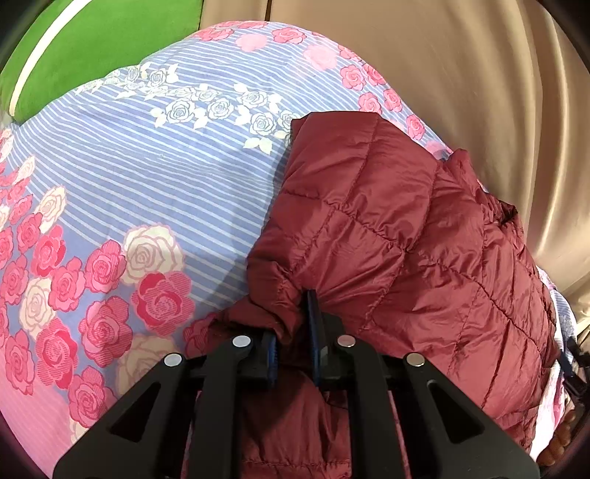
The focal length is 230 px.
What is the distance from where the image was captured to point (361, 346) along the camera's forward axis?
0.235ft

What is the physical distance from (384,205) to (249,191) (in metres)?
0.085

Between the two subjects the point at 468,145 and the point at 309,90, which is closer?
the point at 309,90

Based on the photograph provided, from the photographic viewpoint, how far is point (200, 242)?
118mm

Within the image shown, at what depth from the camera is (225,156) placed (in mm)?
148

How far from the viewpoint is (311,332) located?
0.274ft

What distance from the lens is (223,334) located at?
9.5 centimetres

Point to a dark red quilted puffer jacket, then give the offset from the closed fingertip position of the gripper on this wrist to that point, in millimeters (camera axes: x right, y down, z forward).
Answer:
[405, 240], offset (65, -35, -6)

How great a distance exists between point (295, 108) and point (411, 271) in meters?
0.154

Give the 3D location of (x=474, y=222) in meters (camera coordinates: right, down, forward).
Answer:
(0.137, -0.014, 0.135)

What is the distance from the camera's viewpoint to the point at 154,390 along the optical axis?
0.049 meters

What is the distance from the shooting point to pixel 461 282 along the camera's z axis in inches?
4.74

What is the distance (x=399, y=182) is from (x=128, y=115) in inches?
7.94

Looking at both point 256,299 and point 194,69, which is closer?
point 256,299

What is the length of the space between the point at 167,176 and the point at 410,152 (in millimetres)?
161

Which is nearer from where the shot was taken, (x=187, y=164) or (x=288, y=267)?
(x=288, y=267)

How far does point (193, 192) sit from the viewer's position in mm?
129

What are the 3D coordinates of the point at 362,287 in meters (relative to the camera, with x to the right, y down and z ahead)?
(0.035, 0.024, 0.113)
